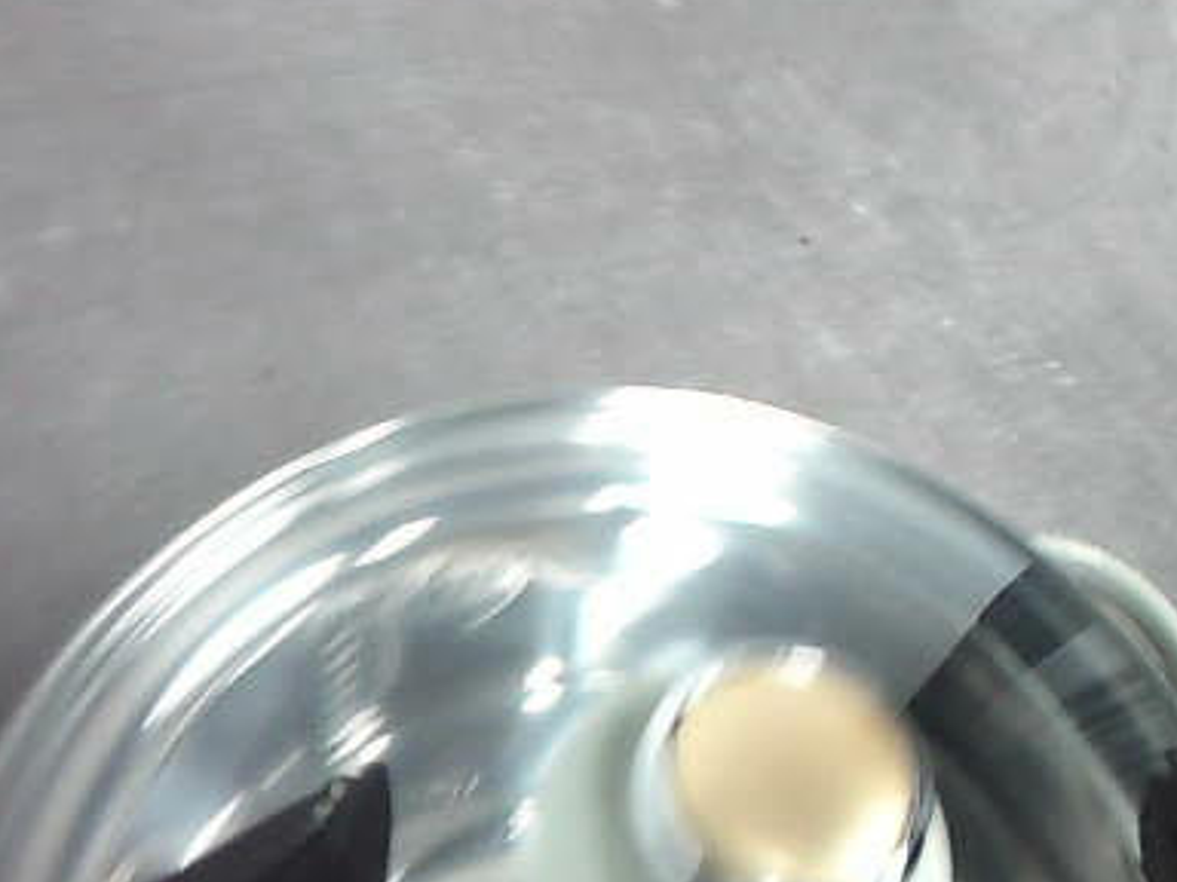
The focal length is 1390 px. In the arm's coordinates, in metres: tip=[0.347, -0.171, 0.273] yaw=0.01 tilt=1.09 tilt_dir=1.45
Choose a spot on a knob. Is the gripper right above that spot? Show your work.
Knob: pixel (743, 874)
Where the gripper would land: below the picture
Error right in the picture: about 0.011 m
Error up in the picture: about 0.026 m
Picture right, in the arm's axes = (cos(yaw), sin(yaw)) = (cos(0.01), sin(0.01)) = (1.000, 0.010)
Picture up, in the arm's axes = (-sin(yaw), cos(yaw)) = (-0.010, 1.000)
Move = error right * picture right + error up * picture up = 0.011 * (1.000, 0.010) + 0.026 * (-0.010, 1.000) = (0.011, 0.026) m
Goal = tip + move = (0.347, -0.171) + (0.011, 0.026) = (0.358, -0.145) m
Distance to move = sqrt(0.011^2 + 0.026^2) = 0.028 m
Lined up (within 0.02 m)? 0.028 >= 0.02, so no
